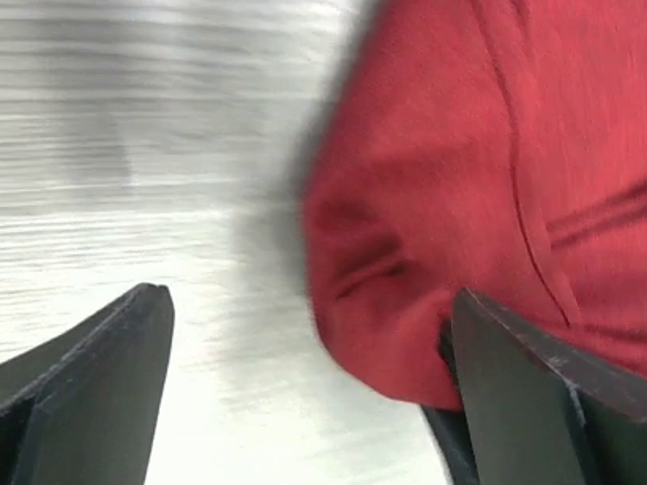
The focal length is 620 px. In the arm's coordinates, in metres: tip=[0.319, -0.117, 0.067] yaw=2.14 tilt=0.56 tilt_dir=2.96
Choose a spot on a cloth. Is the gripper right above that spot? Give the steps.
Cloth: pixel (581, 114)
Where the gripper would land: (242, 208)
Gap right in the image ~ 0.134 m
Gap up in the image ~ 0.015 m
Image right, in the arm's axes = (cos(yaw), sin(yaw)) = (cos(2.14), sin(2.14)) = (-0.539, 0.842)
Image up, in the arm's axes = (-sin(yaw), cos(yaw)) = (-0.842, -0.539)
Move = gap right * image right + gap up * image up = 0.134 * (-0.539, 0.842) + 0.015 * (-0.842, -0.539) = (-0.085, 0.105) m
New position = tip + move = (0.319, -0.117) + (-0.085, 0.105) = (0.234, -0.012) m
Distance to move = sqrt((-0.085)**2 + 0.105**2) = 0.135 m
Lined up (within 0.02 m)? 0.135 >= 0.02, so no
